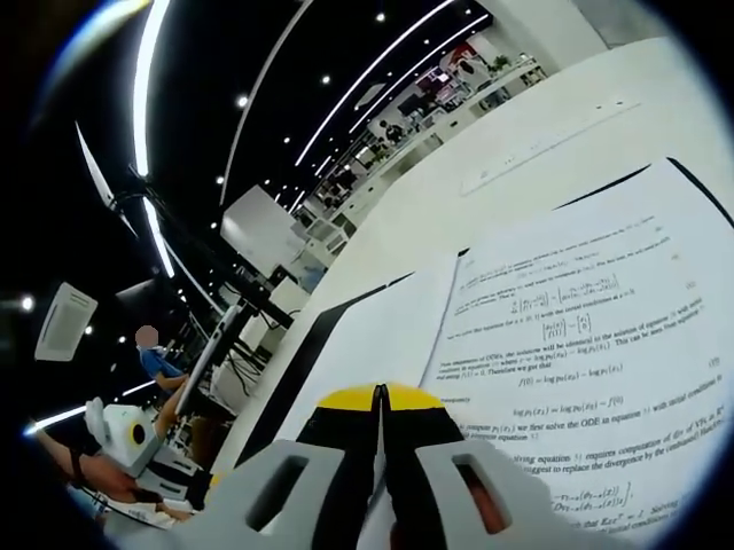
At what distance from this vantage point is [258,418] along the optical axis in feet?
0.980

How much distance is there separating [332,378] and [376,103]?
6270 mm

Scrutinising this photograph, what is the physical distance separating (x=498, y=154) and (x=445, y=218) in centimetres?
15.2

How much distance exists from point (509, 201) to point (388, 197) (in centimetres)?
62.1

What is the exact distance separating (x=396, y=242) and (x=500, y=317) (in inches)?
10.78

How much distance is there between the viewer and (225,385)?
134.5 centimetres

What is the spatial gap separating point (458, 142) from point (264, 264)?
4.421 metres

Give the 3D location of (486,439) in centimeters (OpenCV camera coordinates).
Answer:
(4.4, 6.3, 7.4)

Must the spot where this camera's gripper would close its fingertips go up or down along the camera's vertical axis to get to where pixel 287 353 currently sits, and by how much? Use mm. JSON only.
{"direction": "down", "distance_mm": 73}

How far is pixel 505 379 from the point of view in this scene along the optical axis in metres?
0.089

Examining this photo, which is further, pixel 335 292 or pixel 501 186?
pixel 335 292

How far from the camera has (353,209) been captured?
108.25 inches

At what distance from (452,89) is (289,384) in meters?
5.133

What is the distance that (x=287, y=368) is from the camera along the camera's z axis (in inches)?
13.94

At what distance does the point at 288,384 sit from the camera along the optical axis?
0.302 metres

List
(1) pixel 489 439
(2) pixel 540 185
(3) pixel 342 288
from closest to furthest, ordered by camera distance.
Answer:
1. (1) pixel 489 439
2. (2) pixel 540 185
3. (3) pixel 342 288

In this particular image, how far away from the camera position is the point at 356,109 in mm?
4793

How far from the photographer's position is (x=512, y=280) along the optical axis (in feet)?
0.413

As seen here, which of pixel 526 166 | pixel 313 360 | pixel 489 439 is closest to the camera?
pixel 489 439

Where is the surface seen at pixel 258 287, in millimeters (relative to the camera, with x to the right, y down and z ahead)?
(-302, 16, 575)

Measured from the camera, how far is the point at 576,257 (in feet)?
0.310

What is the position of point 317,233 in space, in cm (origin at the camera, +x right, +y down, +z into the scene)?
(-82.1, -66.7, 328.3)

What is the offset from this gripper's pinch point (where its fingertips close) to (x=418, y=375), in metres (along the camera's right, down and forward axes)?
(0.021, -0.006, 0.010)

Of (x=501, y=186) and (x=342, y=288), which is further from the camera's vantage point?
(x=342, y=288)

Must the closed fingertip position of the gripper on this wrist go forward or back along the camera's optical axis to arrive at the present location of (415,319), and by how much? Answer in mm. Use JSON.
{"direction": "forward", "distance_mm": 55}

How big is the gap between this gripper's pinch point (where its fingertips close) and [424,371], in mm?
27

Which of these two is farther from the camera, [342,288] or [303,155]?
[303,155]
